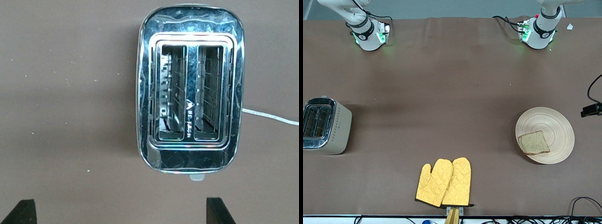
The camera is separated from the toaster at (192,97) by 42.2 cm.
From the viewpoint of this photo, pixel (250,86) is 59.8 cm away.
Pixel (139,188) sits 63.2 cm from the camera.
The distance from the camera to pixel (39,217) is 63.8 cm.
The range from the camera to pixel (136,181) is 62.9 cm.
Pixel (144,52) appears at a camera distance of 40.2 cm.
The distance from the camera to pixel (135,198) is 63.7 cm.
